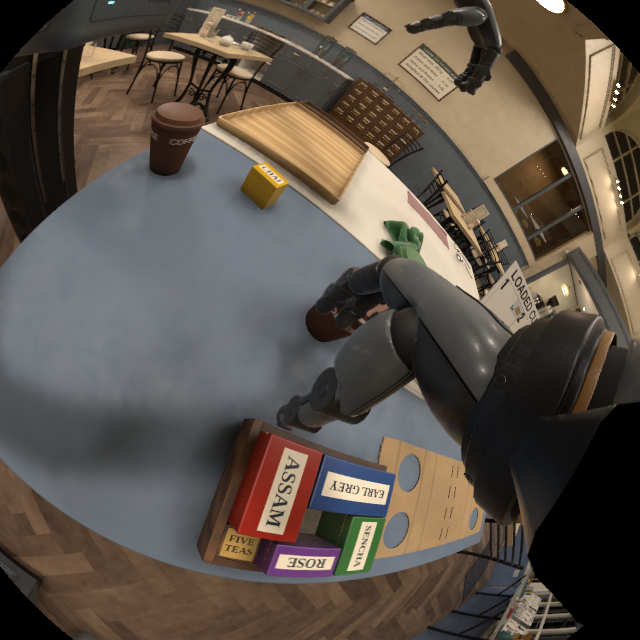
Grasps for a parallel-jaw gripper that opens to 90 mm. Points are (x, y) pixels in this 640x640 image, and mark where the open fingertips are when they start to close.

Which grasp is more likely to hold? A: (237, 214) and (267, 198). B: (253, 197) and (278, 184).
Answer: B

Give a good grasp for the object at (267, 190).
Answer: [[244, 173], [277, 204]]

